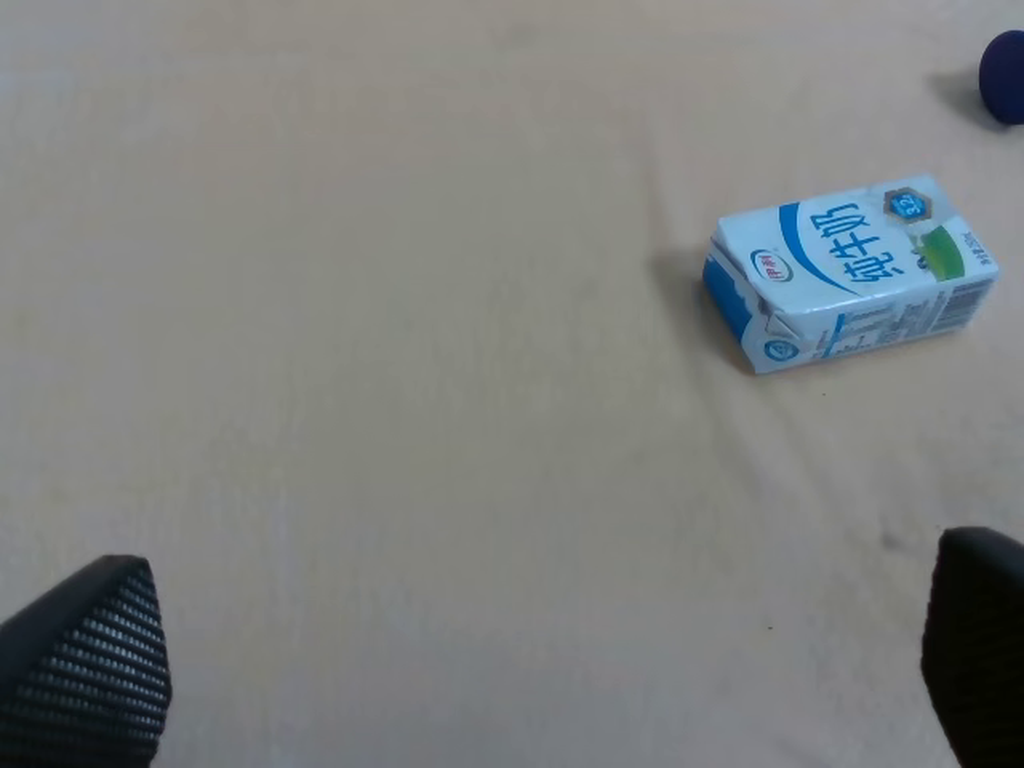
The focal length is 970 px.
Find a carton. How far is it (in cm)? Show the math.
Pixel: (848, 274)
Edge pixels: (832, 196), (868, 349)
Apparent size = sqrt((868 - 832)^2 + (349 - 196)^2) = 157 px
Actual size: about 7.1 cm
Depth = focal length * actual size / apparent size = 970 * 7.1 / 157 = 43.9 cm
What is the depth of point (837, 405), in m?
0.43
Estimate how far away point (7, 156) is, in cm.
51.3
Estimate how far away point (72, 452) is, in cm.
41.4
